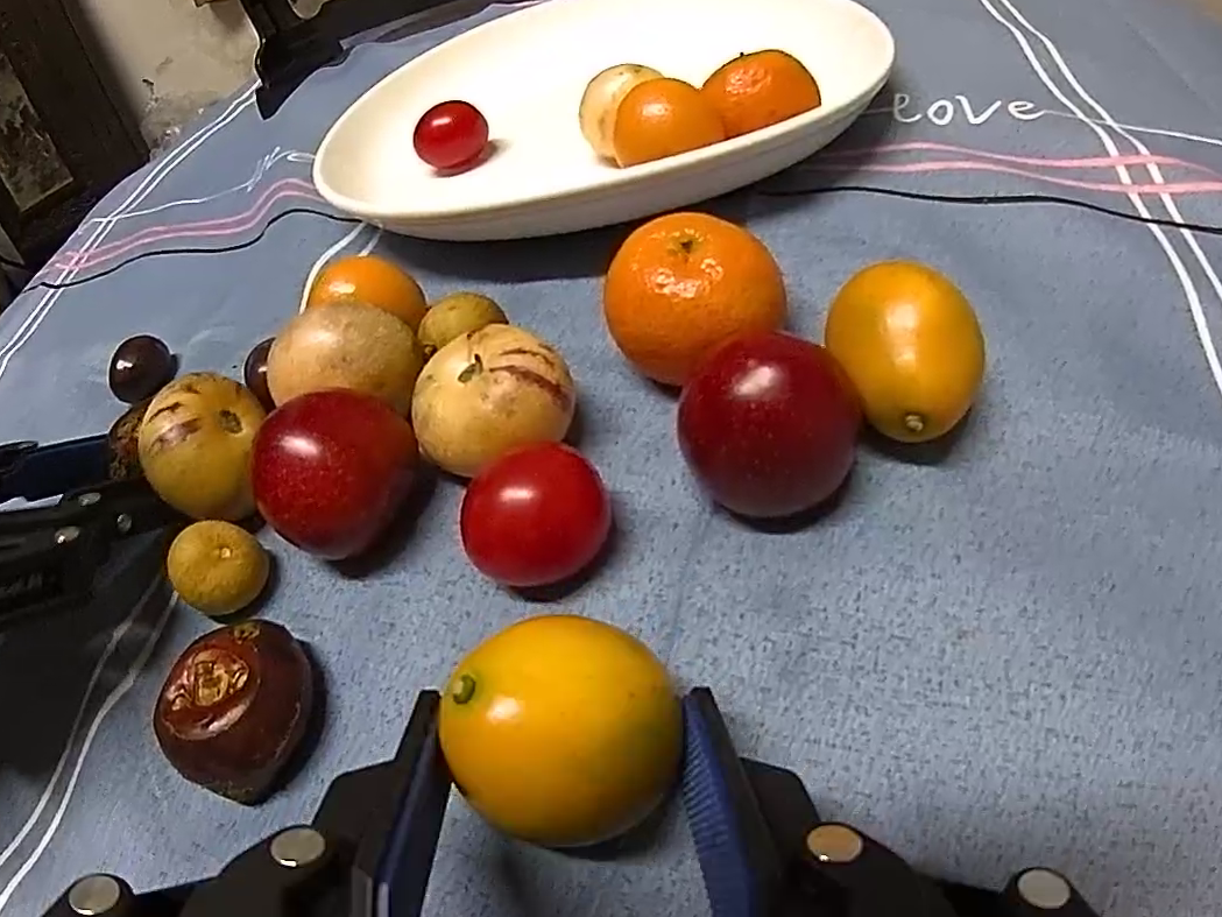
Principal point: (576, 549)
Q: Give the position of the dark red plum in the camera frame (x right, y down, z forward), in mm.
A: (37, -20, 129)
Q: If the camera's axes are x right, y down, z forward, what are the coordinates of the mandarin relative to the camera, in mm?
A: (28, -53, 154)
